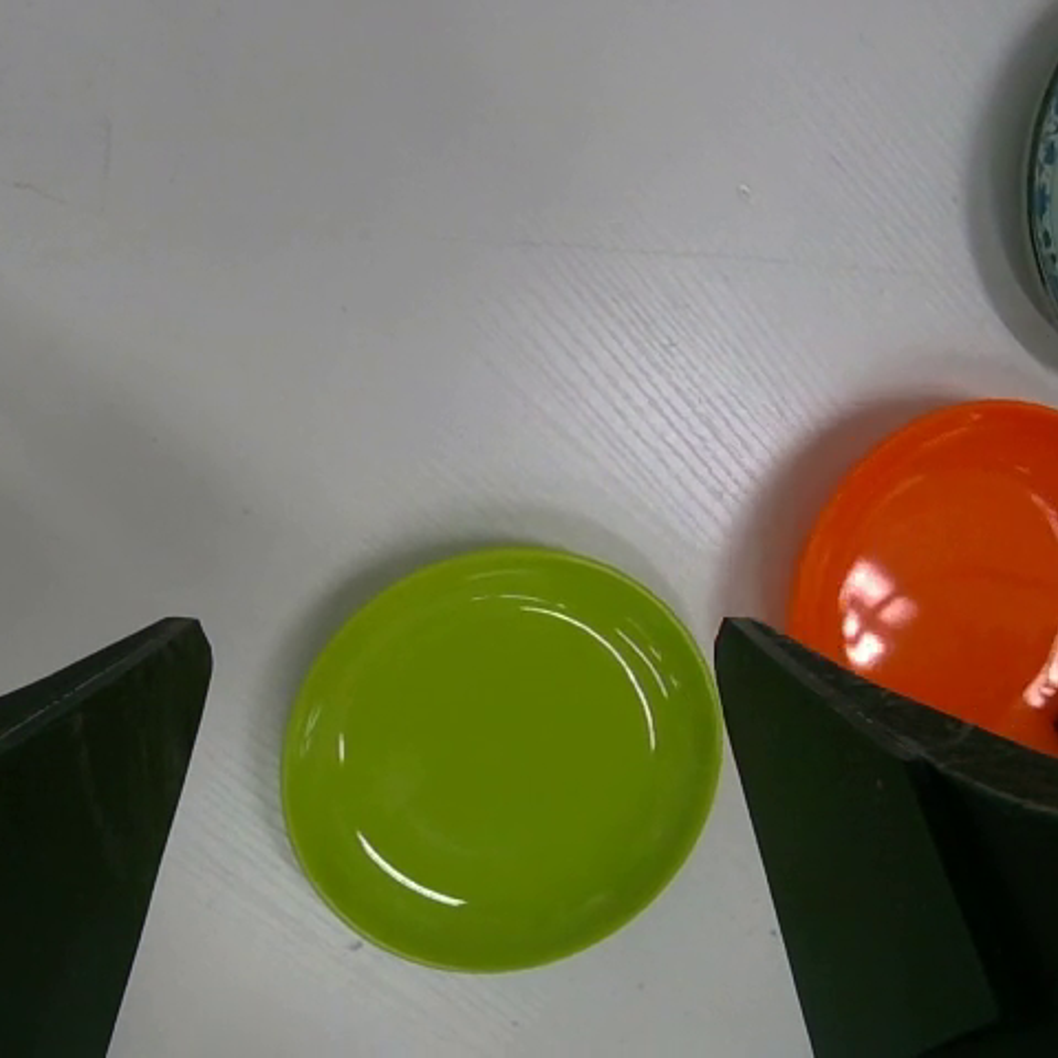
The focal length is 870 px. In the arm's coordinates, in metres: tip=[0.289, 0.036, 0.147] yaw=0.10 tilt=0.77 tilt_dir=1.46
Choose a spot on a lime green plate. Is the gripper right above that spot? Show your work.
Lime green plate: at (501, 748)
Where the gripper would land: (392, 534)
Error right in the picture ≈ 0.036 m
Error up in the picture ≈ -0.076 m
Picture right, in the arm's axes = (cos(yaw), sin(yaw)) = (cos(0.10), sin(0.10)) = (0.995, 0.100)
Picture up, in the arm's axes = (-sin(yaw), cos(yaw)) = (-0.100, 0.995)
Move = error right × picture right + error up × picture up = 0.036 × (0.995, 0.100) + (-0.076) × (-0.100, 0.995) = (0.043, -0.072) m
Target = tip + move = (0.289, 0.036) + (0.043, -0.072) = (0.332, -0.036) m
Distance to move = √(0.043² + (-0.072)²) = 0.084 m
Lined up (within 0.02 m)? 0.084 ≥ 0.02, so no
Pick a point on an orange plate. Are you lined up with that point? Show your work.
Orange plate: at (981, 560)
Where the gripper would land: (392, 534)
Error right in the picture ≈ 0.219 m
Error up in the picture ≈ -0.018 m
Picture right, in the arm's axes = (cos(yaw), sin(yaw)) = (cos(0.10), sin(0.10)) = (0.995, 0.100)
Picture up, in the arm's axes = (-sin(yaw), cos(yaw)) = (-0.100, 0.995)
Move = error right × picture right + error up × picture up = 0.219 × (0.995, 0.100) + (-0.018) × (-0.100, 0.995) = (0.220, 0.004) m
Target = tip + move = (0.289, 0.036) + (0.220, 0.004) = (0.509, 0.040) m
Distance to move = √(0.220² + 0.004²) = 0.220 m
Lined up (within 0.02 m)? 0.220 ≥ 0.02, so no
